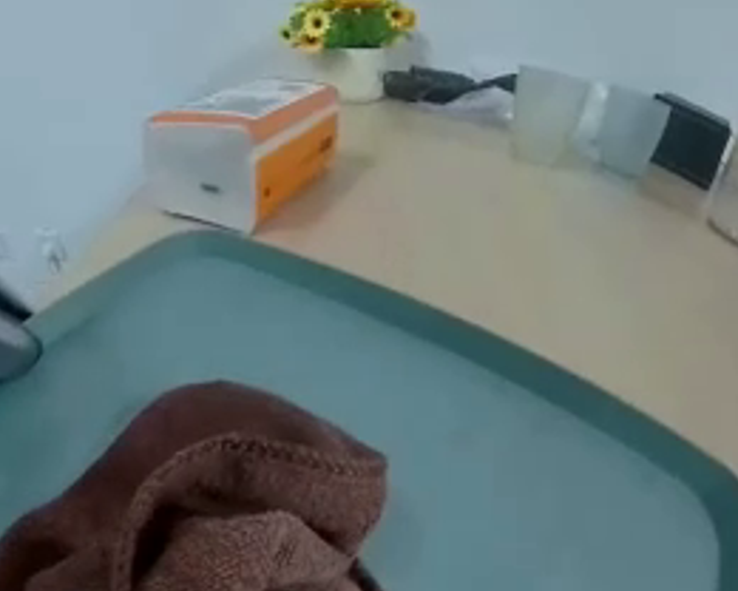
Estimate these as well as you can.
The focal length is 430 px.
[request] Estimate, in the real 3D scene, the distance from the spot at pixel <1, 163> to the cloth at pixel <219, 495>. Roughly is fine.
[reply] 122 cm
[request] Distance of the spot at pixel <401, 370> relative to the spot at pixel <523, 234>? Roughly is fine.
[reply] 20 cm
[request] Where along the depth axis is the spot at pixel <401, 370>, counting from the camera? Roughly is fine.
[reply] 21 cm
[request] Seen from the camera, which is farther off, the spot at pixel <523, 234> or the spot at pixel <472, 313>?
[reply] the spot at pixel <523, 234>
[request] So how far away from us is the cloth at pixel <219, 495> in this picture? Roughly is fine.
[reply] 9 cm
